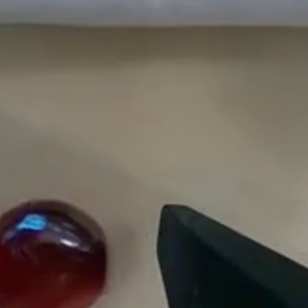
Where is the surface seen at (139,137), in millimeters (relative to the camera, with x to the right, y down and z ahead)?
(-3, -3, 116)

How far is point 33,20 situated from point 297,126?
0.06m

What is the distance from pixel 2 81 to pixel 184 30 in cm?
3.5

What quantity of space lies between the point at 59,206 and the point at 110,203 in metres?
0.01

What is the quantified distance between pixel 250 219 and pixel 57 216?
40mm

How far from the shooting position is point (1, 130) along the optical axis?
0.359 feet

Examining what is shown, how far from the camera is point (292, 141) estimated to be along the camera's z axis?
0.12 meters

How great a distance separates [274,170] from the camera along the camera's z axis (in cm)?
12.3

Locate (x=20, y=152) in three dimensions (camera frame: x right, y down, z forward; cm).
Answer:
(-2.5, 0.0, 11.1)

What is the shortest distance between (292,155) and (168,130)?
2.5 centimetres

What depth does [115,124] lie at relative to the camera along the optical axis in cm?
11.4

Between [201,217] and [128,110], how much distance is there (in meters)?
0.02

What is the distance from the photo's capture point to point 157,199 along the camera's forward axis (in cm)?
12.0

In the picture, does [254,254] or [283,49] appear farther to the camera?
[283,49]

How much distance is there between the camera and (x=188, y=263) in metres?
0.10

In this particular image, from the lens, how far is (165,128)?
0.382ft

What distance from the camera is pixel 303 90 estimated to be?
12.0 centimetres

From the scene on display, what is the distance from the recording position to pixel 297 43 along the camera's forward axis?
0.385 feet

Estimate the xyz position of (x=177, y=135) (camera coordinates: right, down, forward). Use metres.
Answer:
(0.004, -0.004, 0.117)
